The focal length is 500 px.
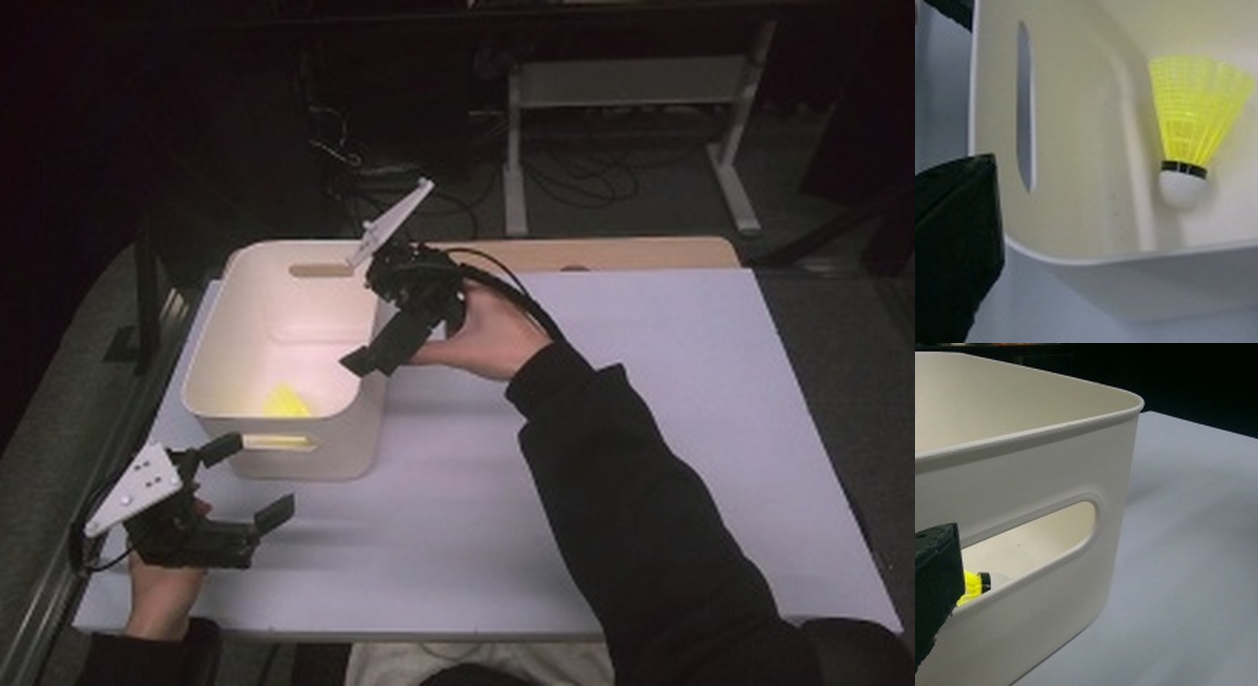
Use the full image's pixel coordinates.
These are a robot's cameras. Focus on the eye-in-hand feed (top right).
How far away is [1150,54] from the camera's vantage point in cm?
32.7

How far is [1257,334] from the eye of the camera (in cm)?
25.9

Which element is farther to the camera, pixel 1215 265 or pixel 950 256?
pixel 1215 265

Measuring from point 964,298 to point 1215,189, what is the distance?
0.233 metres

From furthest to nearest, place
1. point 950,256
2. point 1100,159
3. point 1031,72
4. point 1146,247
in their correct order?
point 1100,159 → point 1146,247 → point 1031,72 → point 950,256

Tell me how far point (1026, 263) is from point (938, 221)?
0.231 meters

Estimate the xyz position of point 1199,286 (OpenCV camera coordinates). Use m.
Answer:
(0.042, 0.043, 0.184)

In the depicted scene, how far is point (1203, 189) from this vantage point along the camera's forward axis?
27.7cm

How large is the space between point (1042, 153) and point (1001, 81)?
1.99 inches

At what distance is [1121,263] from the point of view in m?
0.141

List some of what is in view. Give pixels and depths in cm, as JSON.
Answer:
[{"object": "yellow shuttlecock", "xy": [1199, 116], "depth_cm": 27.0}]

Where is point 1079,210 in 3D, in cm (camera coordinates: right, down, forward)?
(-0.2, 2.1, 27.8)

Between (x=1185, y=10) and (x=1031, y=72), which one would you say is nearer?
(x=1031, y=72)

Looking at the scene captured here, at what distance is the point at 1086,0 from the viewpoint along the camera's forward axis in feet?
0.938

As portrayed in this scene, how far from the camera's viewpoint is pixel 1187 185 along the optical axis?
10.77 inches

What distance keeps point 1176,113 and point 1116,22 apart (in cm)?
7.5

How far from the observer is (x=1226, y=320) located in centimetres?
26.6

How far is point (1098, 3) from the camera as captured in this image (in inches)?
11.42
